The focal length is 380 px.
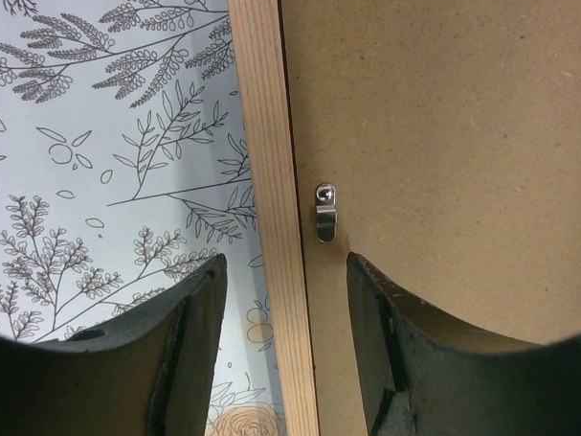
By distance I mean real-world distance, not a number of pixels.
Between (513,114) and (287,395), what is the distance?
151 mm

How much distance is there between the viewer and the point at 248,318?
0.573 feet

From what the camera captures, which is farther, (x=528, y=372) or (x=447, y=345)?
(x=447, y=345)

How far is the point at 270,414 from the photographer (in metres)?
0.20

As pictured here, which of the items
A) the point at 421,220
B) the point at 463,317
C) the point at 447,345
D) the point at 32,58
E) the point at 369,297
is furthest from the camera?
the point at 463,317

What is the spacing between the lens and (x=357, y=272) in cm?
12.6

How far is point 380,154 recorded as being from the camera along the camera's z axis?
0.15 m

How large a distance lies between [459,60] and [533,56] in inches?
1.09

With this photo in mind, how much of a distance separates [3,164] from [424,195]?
16.4 centimetres

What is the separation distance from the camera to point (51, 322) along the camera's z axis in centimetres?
16.6

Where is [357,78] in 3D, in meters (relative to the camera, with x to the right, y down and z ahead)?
(0.024, -0.051, 0.135)

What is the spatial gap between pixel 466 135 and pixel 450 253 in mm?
51

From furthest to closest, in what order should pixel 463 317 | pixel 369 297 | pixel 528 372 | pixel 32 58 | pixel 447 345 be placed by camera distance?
pixel 463 317, pixel 32 58, pixel 369 297, pixel 447 345, pixel 528 372

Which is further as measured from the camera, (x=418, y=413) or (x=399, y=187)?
(x=399, y=187)

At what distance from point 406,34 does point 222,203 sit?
0.305 ft

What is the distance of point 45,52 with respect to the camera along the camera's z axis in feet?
0.42

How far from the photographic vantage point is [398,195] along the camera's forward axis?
152mm

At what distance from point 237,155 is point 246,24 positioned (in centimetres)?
4.8

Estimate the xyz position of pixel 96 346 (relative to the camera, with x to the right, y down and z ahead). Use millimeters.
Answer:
(-32, 21, 61)

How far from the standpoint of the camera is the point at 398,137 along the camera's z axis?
5.65 inches

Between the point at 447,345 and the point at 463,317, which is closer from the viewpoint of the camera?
the point at 447,345

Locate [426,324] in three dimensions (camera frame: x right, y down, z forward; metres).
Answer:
(0.030, 0.023, 0.081)

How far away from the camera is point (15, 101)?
0.13 meters
